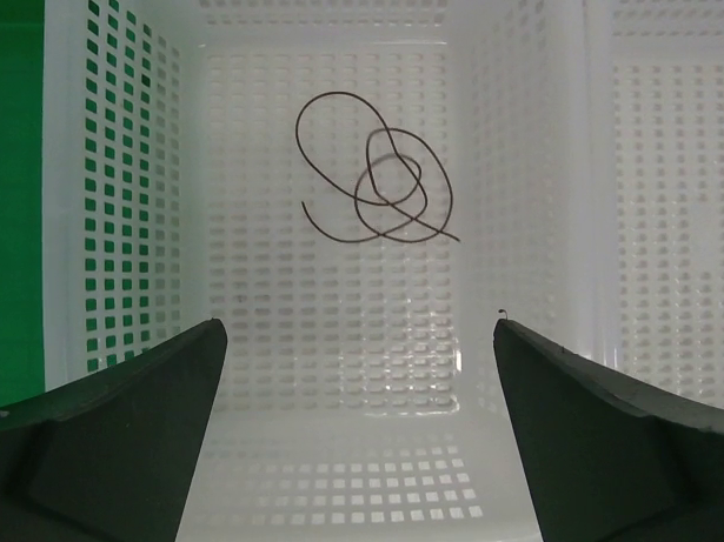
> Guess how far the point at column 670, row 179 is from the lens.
Close to 33.6 centimeters.
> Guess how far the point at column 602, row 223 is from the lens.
Close to 22.7 centimeters.
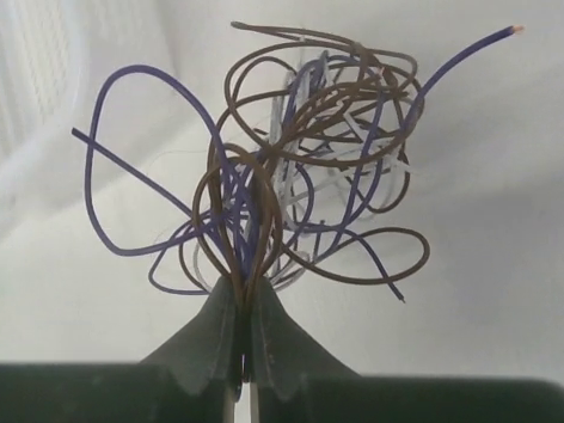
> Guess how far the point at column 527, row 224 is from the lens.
Close to 21.6 centimeters.
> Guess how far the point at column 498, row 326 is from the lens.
Close to 22.4 centimeters.
